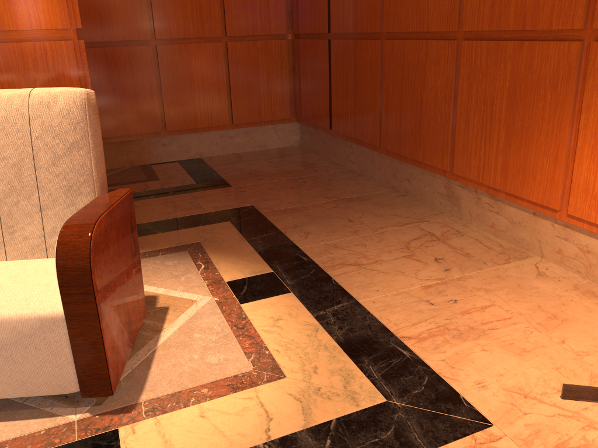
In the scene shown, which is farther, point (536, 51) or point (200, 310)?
point (536, 51)

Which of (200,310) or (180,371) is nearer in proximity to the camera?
(180,371)

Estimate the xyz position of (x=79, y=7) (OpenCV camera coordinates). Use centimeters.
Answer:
(-176, -158, 416)

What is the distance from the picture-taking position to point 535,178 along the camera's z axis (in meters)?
2.50

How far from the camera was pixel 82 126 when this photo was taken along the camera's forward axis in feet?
6.05

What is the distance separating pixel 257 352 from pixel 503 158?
163 cm

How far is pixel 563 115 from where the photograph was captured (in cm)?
230

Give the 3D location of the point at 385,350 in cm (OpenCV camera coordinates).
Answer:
(32, 54, 191)

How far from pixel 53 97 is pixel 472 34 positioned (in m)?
2.09

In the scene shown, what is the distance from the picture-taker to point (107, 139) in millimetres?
4554

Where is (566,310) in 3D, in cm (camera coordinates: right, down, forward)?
(110, 44, 213)

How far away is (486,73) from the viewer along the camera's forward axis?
8.82ft

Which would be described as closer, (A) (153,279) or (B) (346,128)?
(A) (153,279)

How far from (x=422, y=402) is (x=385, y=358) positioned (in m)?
0.25

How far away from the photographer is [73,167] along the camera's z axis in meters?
1.85

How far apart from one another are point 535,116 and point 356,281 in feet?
3.77

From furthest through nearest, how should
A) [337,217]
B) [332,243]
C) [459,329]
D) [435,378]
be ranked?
1. [337,217]
2. [332,243]
3. [459,329]
4. [435,378]

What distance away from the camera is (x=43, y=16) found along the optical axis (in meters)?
2.22

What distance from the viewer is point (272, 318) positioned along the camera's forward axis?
214 cm

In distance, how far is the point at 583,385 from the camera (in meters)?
1.61

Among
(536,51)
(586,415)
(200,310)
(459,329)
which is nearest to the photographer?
(586,415)

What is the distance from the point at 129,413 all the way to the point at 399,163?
2566 mm

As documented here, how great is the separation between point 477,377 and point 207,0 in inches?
154
